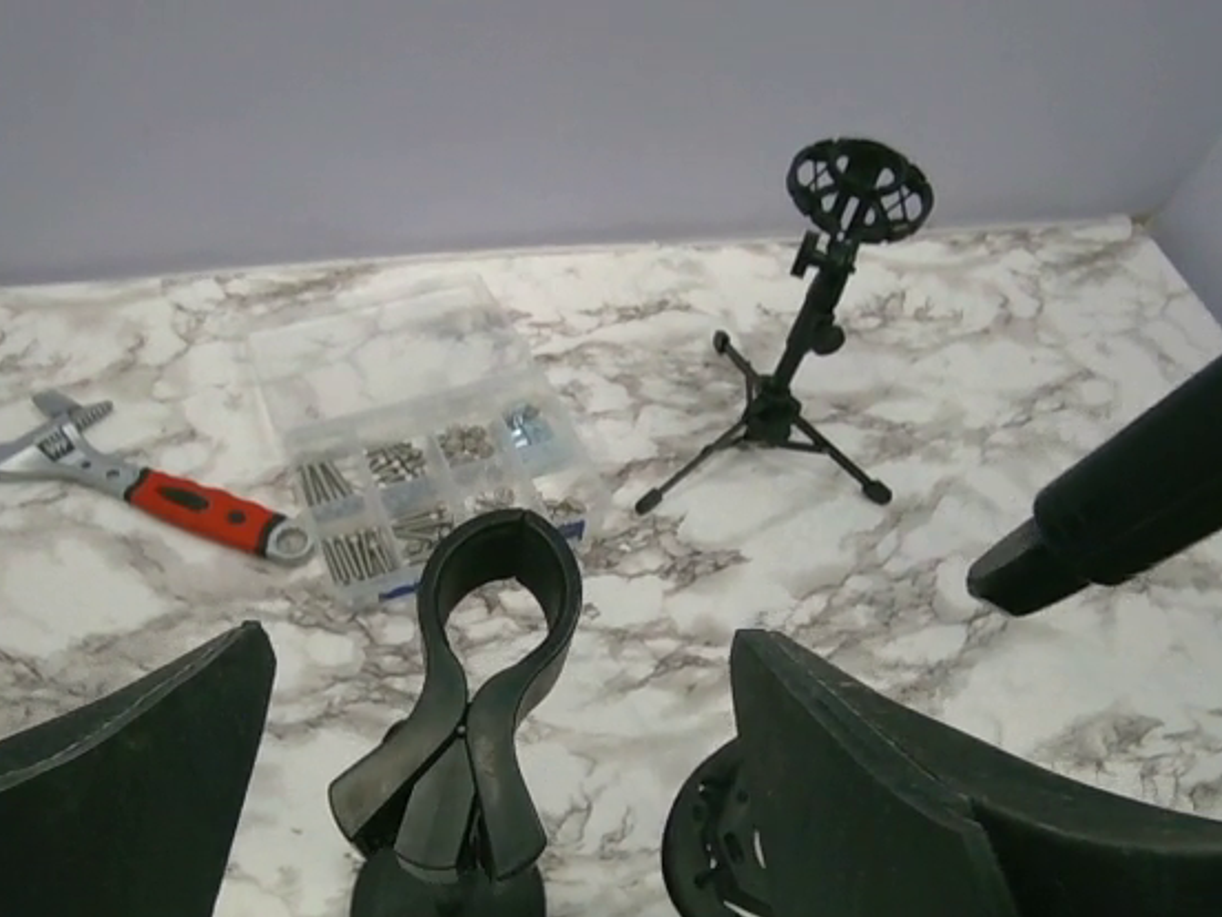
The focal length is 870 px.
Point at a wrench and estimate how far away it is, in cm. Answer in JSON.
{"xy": [54, 452], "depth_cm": 60.3}
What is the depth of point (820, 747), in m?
0.103
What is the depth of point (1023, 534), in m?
0.237
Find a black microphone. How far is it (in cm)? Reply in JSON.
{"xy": [1165, 486], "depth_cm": 19.8}
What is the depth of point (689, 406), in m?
0.702
